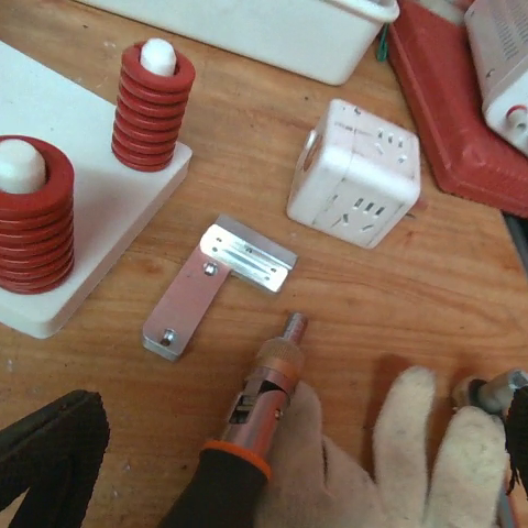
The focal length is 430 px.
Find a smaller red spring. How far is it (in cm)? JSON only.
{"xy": [153, 99], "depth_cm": 17.5}
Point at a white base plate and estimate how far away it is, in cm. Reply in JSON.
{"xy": [6, 94], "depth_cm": 20.3}
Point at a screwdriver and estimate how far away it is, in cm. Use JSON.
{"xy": [219, 499], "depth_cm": 13.6}
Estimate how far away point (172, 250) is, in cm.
21.0
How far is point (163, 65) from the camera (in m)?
0.172
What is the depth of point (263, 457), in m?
0.151
